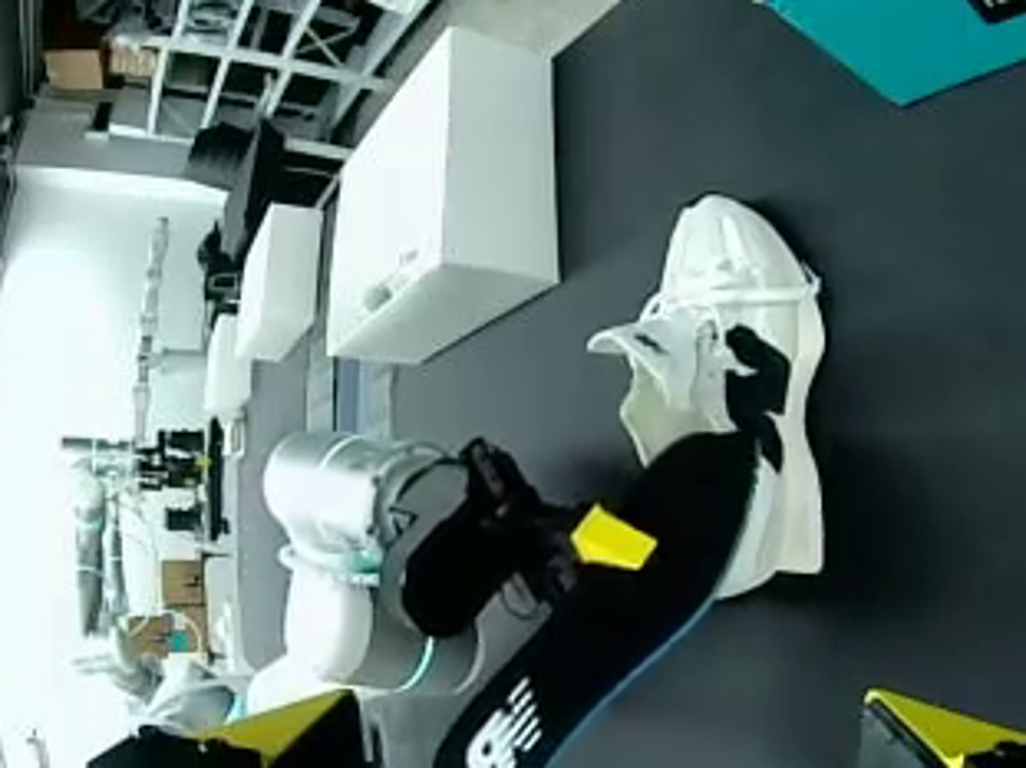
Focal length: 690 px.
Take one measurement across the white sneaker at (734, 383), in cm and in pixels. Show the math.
Physical span ≈ 25.7 cm
Opposite edges: (670, 242), (819, 569)
Apparent span = sqrt((819 - 670)^2 + (569 - 242)^2) = 359 px
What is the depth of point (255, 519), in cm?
205.0
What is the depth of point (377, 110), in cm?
366.3
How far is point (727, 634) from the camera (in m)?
0.519
